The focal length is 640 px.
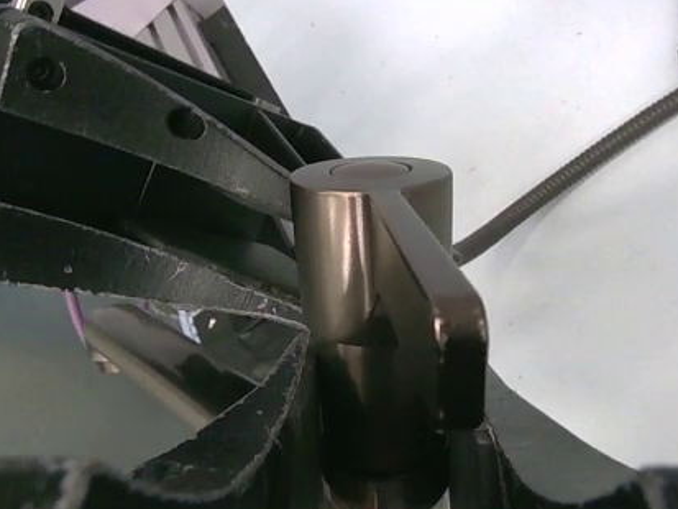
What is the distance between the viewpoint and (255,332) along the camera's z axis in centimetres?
49.7

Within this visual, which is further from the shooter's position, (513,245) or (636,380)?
(513,245)

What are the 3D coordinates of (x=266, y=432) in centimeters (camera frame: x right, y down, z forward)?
(-1.0, 2.5, 9.0)

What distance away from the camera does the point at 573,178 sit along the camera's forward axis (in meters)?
0.41

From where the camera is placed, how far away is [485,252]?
42.8 cm

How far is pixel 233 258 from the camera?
18.7 centimetres

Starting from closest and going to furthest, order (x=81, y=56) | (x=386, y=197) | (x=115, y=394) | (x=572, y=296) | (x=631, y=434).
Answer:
(x=386, y=197) < (x=81, y=56) < (x=631, y=434) < (x=572, y=296) < (x=115, y=394)

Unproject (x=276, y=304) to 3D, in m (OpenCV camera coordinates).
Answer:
(-0.017, 0.014, 0.175)

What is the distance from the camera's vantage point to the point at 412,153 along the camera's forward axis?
0.49 meters

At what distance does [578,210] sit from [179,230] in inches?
11.46

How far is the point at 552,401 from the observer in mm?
371

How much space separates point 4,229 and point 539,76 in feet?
1.28

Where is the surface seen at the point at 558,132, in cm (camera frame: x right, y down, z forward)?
(15.1, -8.4, 43.2)

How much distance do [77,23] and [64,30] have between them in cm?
1.4

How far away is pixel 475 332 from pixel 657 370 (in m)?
0.32

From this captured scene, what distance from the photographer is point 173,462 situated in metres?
0.08

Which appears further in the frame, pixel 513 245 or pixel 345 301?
pixel 513 245

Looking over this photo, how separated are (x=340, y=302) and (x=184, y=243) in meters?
0.08

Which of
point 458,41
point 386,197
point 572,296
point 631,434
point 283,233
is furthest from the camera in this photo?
point 458,41

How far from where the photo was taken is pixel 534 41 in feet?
1.54

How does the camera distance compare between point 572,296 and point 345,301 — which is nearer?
point 345,301

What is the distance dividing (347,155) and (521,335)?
0.21m

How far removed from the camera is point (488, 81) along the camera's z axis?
1.565 feet
